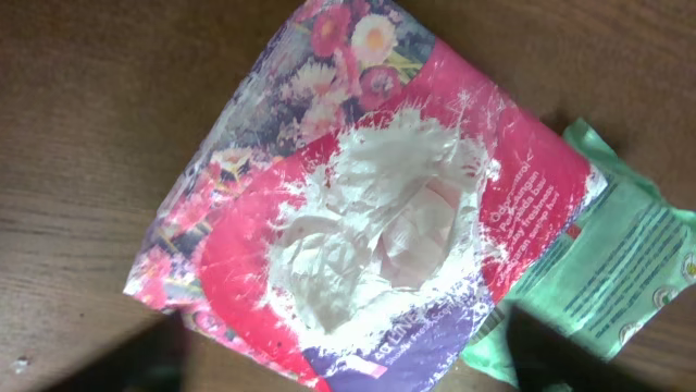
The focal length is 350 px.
Where does the green pack sit laterally compared with the fingertips? About 12.1cm to the right.
How far past the fingertips, in the pointing direction, is the green pack? About 5.6cm, forward only.
